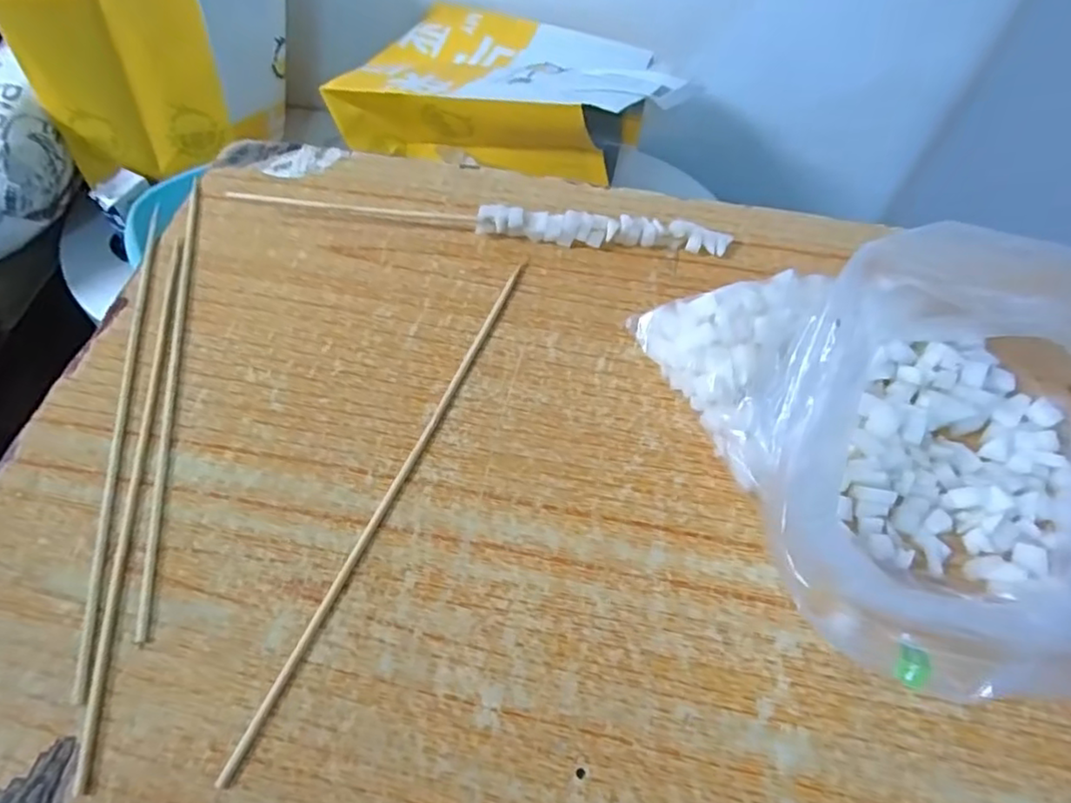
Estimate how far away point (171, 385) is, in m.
0.335
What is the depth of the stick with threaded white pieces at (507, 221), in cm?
38.8
